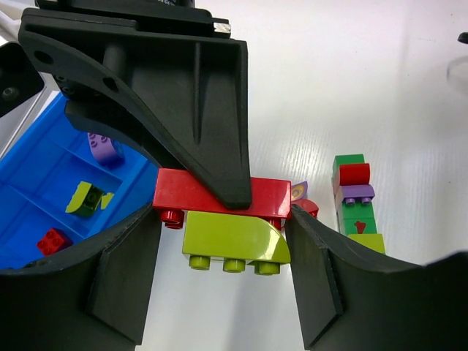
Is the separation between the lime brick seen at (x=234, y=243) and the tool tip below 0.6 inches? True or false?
False

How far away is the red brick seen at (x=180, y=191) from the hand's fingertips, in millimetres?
~30 millimetres

